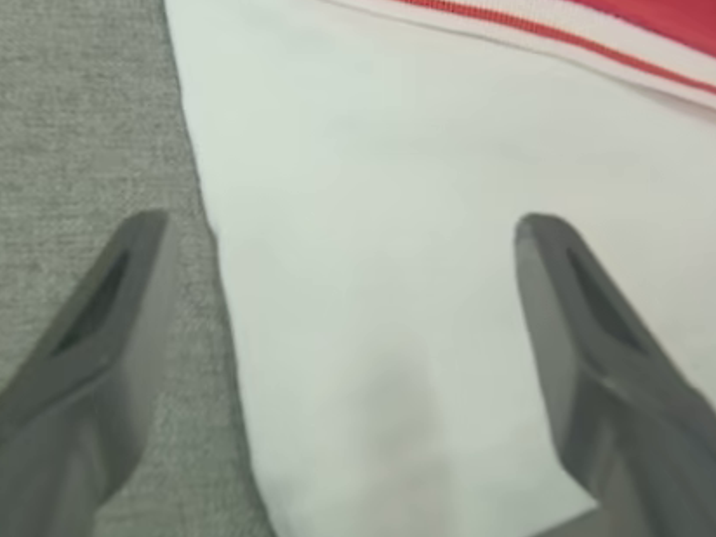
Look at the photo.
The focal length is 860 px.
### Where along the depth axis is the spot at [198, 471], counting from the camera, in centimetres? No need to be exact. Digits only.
12

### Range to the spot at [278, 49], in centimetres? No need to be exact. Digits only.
15

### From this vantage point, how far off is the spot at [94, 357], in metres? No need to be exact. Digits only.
0.08

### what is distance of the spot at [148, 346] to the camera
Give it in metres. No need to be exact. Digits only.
0.09

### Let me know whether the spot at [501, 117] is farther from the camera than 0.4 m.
No.

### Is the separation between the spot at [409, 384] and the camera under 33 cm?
Yes.

